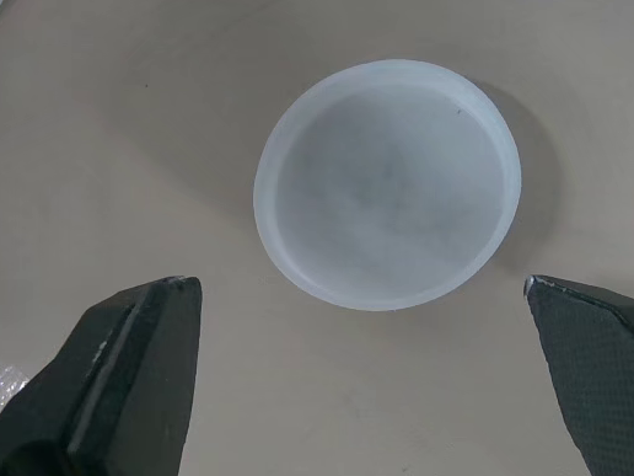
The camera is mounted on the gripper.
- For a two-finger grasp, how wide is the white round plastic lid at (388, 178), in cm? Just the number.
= 6.4
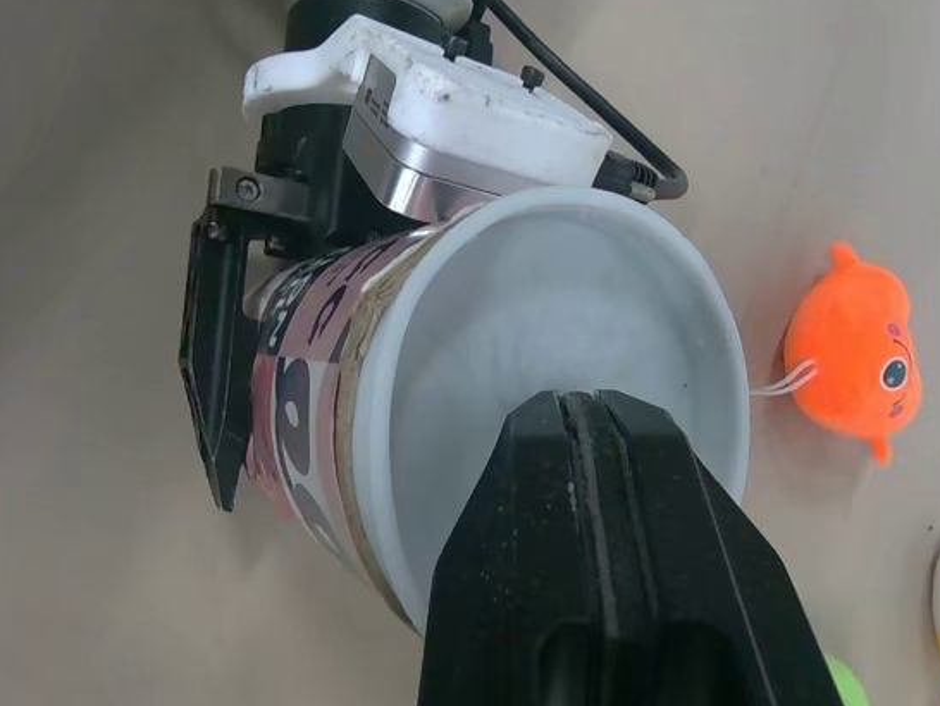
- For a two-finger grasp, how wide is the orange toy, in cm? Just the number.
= 6.5
